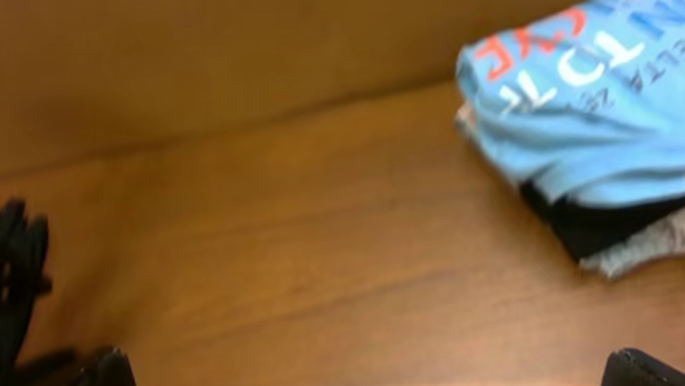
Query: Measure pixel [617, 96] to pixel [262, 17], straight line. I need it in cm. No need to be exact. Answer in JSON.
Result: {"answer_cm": 36}
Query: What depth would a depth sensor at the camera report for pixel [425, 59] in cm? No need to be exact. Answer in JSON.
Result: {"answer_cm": 62}
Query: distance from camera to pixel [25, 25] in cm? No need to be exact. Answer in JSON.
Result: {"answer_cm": 54}
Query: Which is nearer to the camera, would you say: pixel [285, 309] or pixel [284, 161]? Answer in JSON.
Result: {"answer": "pixel [285, 309]"}
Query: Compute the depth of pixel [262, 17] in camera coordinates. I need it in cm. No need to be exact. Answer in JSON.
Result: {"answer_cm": 55}
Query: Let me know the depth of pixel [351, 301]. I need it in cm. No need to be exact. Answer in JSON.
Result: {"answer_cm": 56}
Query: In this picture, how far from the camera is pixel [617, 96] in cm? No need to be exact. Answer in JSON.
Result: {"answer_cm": 37}
